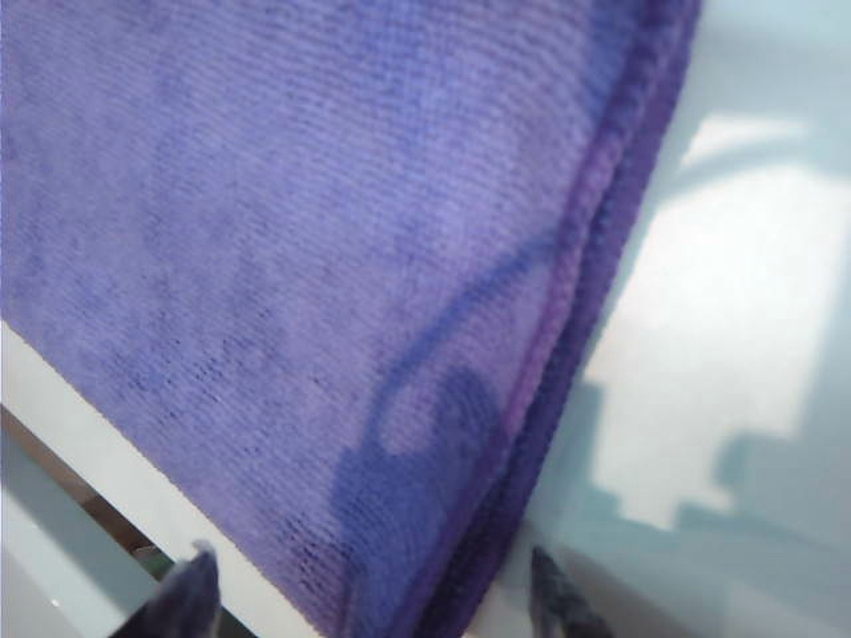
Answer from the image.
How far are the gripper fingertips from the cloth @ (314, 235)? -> Around 58 mm.
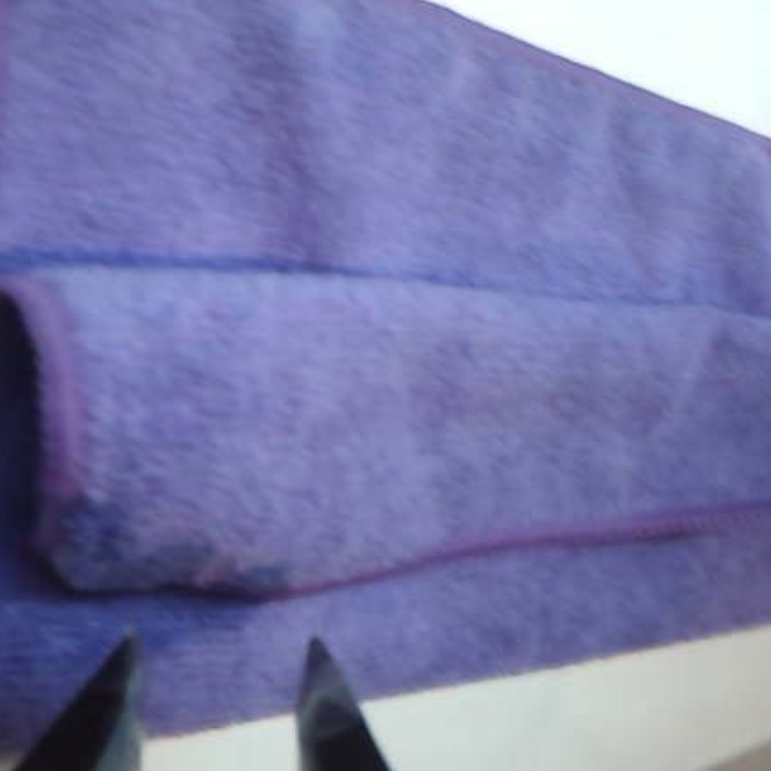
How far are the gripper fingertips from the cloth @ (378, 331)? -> Around 76 mm.
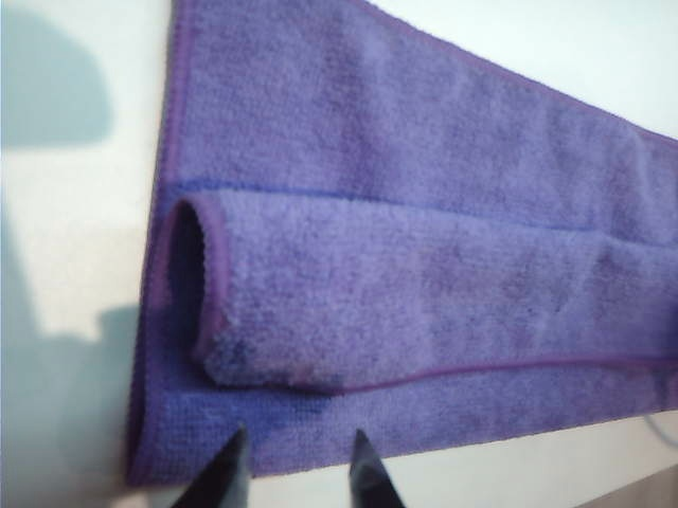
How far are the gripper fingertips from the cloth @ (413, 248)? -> Around 76 mm.
